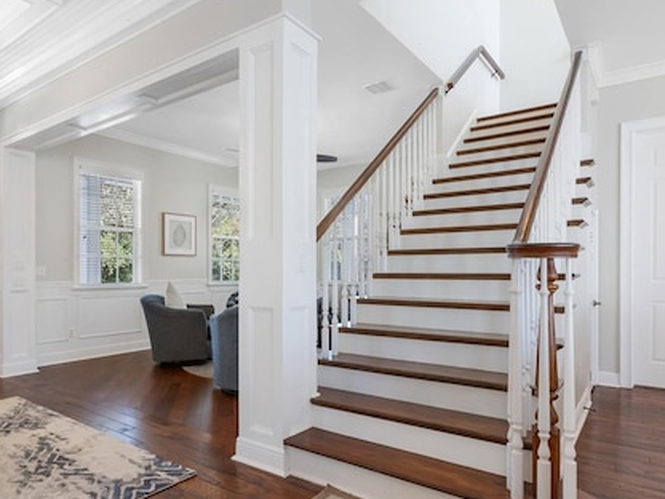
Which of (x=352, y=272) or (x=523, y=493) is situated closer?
(x=523, y=493)

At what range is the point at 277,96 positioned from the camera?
2.58m

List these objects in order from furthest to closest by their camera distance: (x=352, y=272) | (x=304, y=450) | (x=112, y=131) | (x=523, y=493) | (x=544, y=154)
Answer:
(x=112, y=131)
(x=352, y=272)
(x=544, y=154)
(x=304, y=450)
(x=523, y=493)

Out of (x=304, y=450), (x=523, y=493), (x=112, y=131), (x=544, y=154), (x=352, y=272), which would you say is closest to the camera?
(x=523, y=493)

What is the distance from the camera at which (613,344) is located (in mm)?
4549

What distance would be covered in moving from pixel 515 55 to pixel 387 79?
122 inches

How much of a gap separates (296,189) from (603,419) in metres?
2.73

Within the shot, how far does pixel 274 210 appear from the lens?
2567 mm

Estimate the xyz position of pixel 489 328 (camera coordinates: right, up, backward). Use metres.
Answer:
(0.97, -0.51, -3.03)

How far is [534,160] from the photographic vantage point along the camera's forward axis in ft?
14.4

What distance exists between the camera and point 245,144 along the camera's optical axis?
2.68 m

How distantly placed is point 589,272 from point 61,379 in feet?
15.8

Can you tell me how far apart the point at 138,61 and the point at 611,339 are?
4.69m

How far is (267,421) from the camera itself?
8.19ft

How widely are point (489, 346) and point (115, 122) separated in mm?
3515

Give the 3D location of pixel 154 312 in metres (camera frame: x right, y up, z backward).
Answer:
(-2.05, -0.72, -5.00)

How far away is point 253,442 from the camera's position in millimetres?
2521

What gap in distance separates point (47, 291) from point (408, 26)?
4709 mm

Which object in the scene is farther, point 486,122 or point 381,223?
point 486,122

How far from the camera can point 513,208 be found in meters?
3.79

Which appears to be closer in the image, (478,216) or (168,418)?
(168,418)

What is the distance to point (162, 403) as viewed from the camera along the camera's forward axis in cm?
359

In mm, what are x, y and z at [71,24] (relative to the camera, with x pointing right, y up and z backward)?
(-2021, 1724, -3441)
